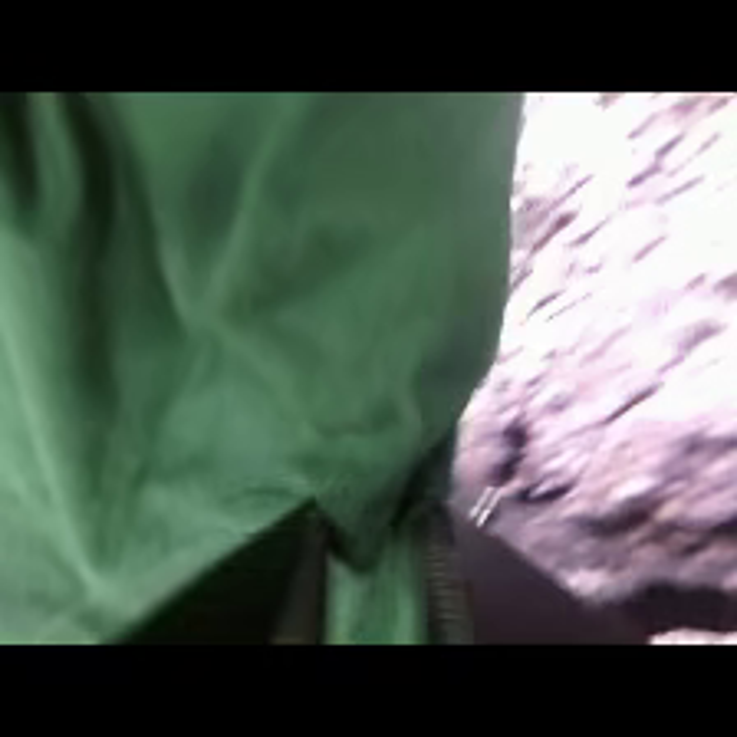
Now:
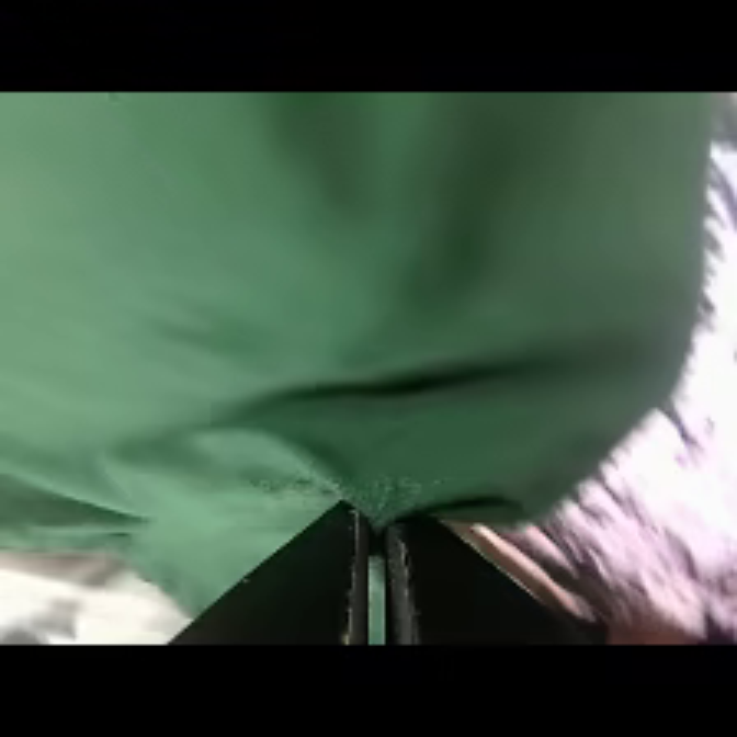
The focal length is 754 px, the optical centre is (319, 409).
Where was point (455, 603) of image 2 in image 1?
on the gripper
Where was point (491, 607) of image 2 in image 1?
on the gripper
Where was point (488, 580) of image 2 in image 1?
on the gripper
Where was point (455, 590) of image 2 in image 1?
on the gripper
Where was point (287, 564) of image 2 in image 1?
on the gripper
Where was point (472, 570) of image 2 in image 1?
on the gripper
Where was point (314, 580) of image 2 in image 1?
on the gripper
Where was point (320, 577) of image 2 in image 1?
on the gripper
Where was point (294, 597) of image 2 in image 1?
on the gripper
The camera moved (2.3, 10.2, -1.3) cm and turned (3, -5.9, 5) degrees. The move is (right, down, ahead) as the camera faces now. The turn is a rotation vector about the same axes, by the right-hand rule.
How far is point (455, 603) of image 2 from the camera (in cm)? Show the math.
Same point in image 1: it moves with the camera, so can't triangulate
Depth ≈ 11.7 cm
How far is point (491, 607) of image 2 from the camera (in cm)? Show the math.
Same point in image 1: it moves with the camera, so can't triangulate
Depth ≈ 11.4 cm
